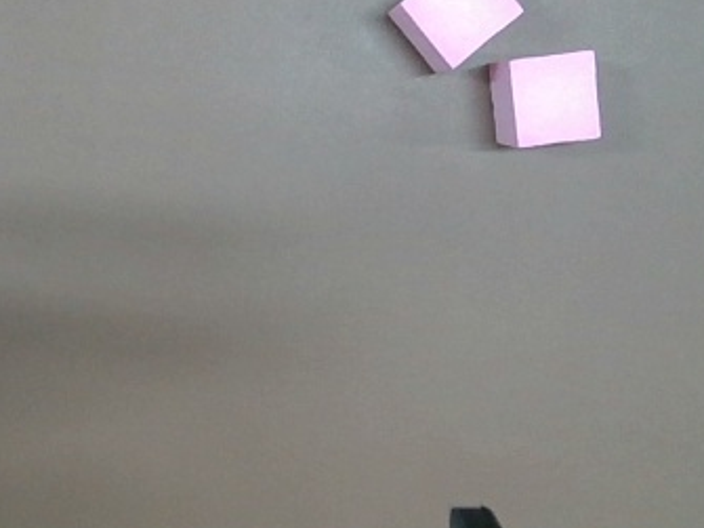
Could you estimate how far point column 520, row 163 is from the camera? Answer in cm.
64.3 cm
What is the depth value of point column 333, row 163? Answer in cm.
63.1 cm
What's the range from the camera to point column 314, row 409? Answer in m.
0.666 m
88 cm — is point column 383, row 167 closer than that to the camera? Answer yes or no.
Yes
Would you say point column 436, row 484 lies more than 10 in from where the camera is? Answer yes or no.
Yes
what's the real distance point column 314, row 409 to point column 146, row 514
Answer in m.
0.167 m
